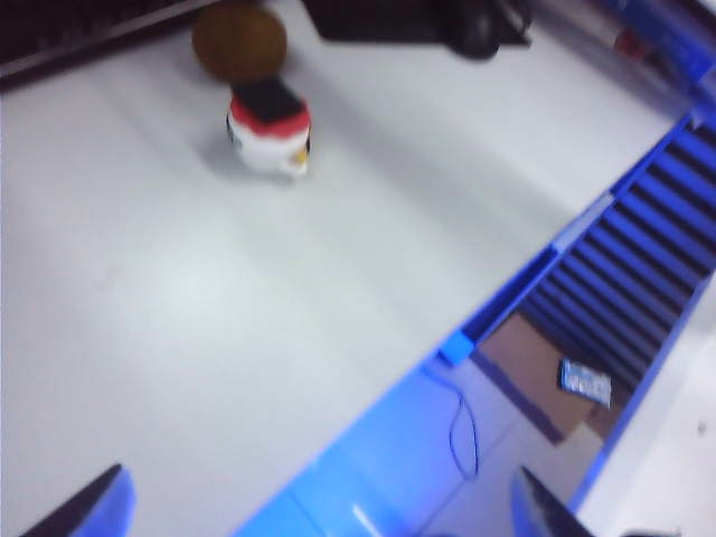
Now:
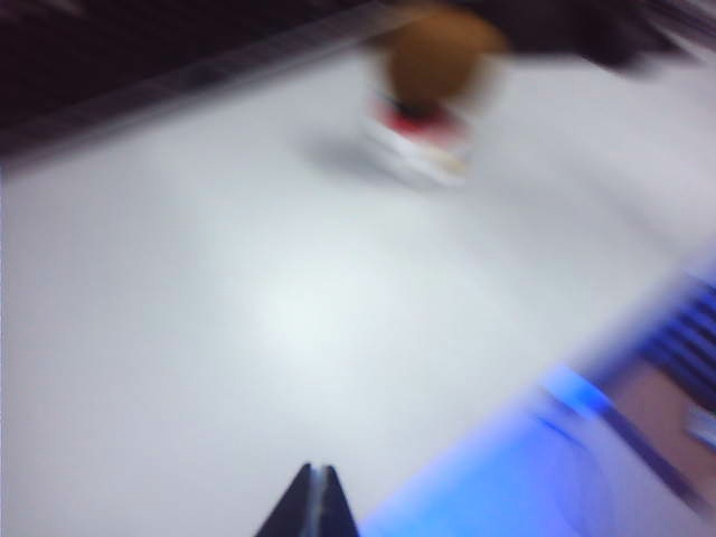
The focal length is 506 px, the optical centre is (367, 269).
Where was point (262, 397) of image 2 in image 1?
[134, 413]
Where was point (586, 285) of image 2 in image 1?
[443, 284]
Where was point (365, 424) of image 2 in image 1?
[236, 430]
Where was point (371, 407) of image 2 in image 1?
[243, 414]
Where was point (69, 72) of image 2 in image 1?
out of view
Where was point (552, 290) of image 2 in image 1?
[413, 290]
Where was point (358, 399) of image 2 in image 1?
[230, 407]
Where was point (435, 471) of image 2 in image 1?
[301, 468]
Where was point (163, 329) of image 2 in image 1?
[27, 349]
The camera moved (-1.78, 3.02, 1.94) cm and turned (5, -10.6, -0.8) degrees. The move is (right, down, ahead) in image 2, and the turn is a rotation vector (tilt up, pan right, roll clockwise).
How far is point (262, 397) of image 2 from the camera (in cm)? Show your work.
Same point in image 1: (134, 413)
Lens distortion: small
Without the rotation = (134, 413) rotated by (-5, 10.6, 0.8) degrees = (233, 448)
Shift in y = 448 - 397 = 51 px
Pixels from centre = 448 - 269 = 179 px
Depth = (focal length · move down - pixels from centre · move ahead) / shift = (506 · 3.02 - 179 · 1.94) / 51 = (1528.12 - 347.26) / 51 = 1180.86 / 51 = 23.2 cm
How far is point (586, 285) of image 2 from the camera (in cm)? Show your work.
Same point in image 1: (443, 284)
Lens distortion: small
Without the rotation = (443, 284) rotated by (-5, 10.6, 0.8) degrees = (543, 332)
Shift in y = 332 - 285 = 47 px
Pixels from centre = 332 - 269 = 63 px
Depth = (focal length · move down - pixels from centre · move ahead) / shift = (506 · 3.02 - 63 · 1.94) / 47 = (1528.12 - 122.22) / 47 = 1405.9 / 47 = 29.9 cm
